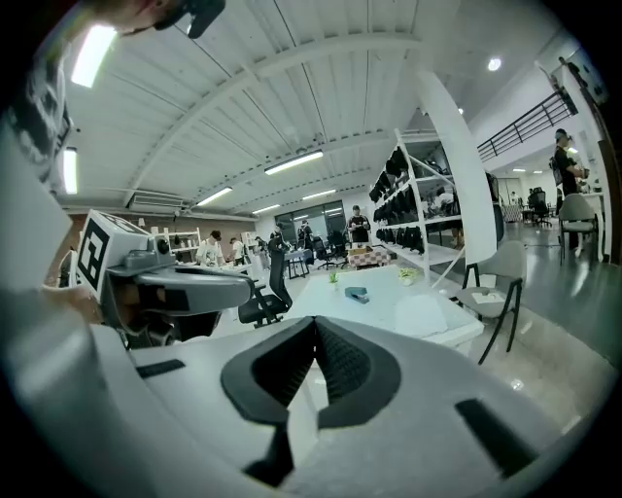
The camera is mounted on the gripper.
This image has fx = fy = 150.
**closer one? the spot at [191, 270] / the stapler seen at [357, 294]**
The spot at [191, 270].

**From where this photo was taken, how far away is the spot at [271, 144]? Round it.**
Roughly 8 ft.

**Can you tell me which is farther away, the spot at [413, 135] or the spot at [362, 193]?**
The spot at [362, 193].

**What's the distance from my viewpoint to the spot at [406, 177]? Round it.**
Roughly 5 ft.

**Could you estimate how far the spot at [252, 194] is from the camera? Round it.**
Roughly 14 ft.

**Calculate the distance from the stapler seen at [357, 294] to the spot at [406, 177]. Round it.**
Roughly 5 ft.

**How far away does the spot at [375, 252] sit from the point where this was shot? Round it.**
Roughly 7 ft.

